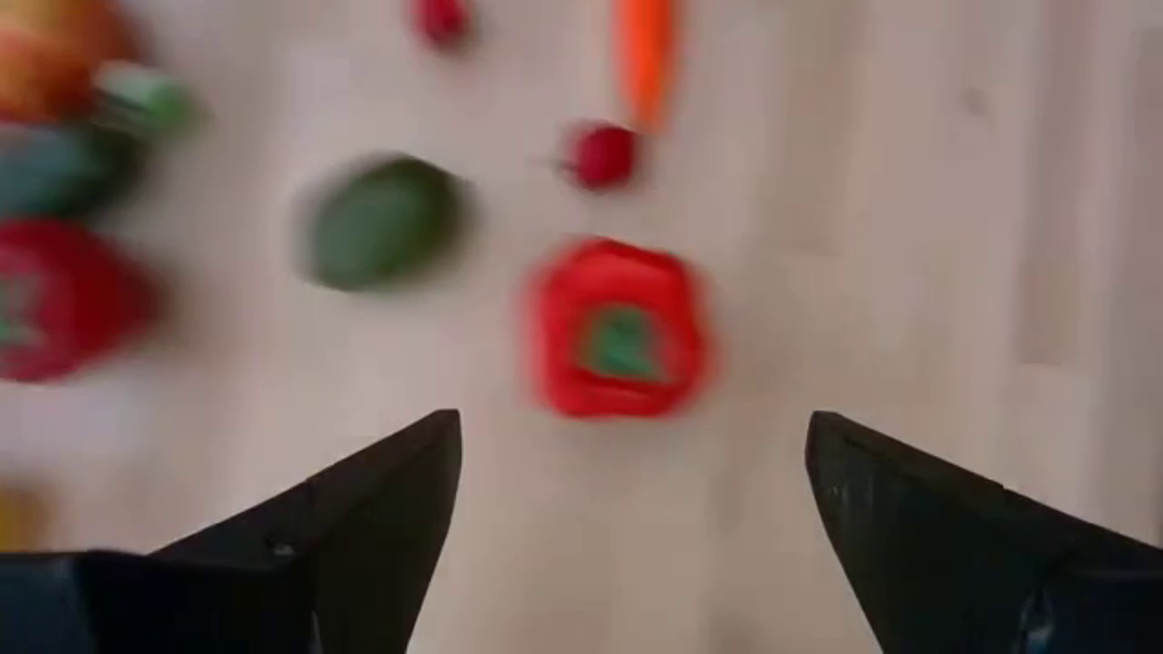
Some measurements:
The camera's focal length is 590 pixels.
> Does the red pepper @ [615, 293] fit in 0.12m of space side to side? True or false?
true
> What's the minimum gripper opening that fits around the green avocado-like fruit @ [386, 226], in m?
Maybe 0.046m.
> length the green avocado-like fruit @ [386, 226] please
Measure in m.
around 0.072m
